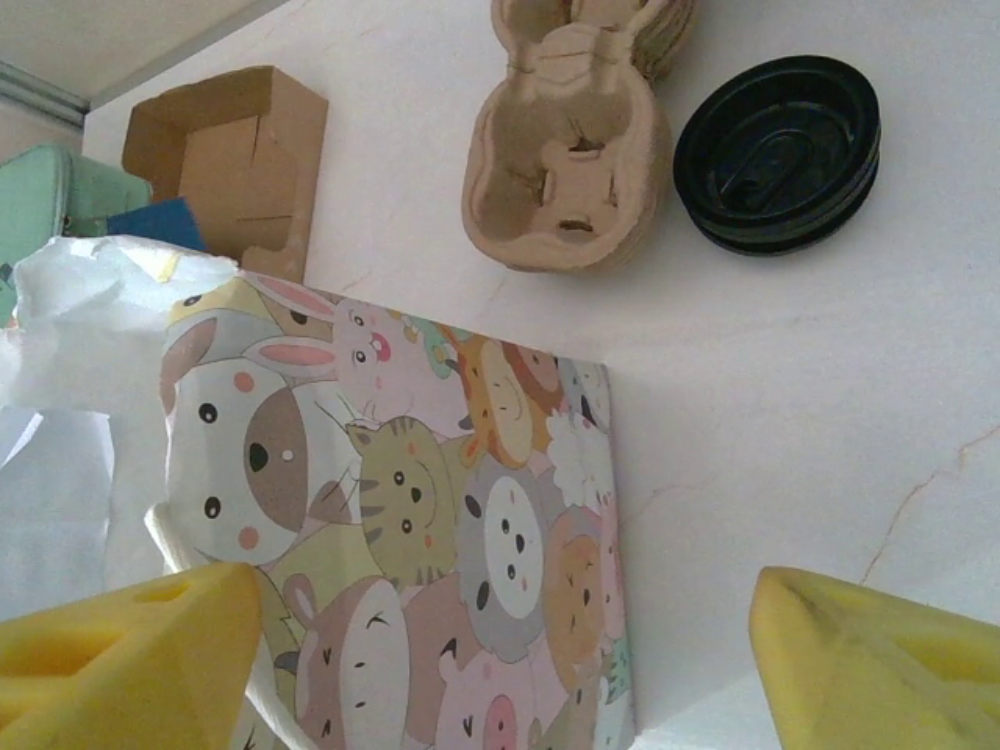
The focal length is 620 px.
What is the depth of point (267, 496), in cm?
14.6
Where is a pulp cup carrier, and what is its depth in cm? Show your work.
Location: (569, 157)
Endpoints: (477, 117), (671, 144)
Size in the image = sqrt((671 - 477)^2 + (144 - 117)^2) = 196 px
Actual size: about 10.6 cm
Depth = focal length * actual size / size in the image = 620 * 10.6 / 196 = 33.5 cm
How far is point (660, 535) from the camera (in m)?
0.336
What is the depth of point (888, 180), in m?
0.298
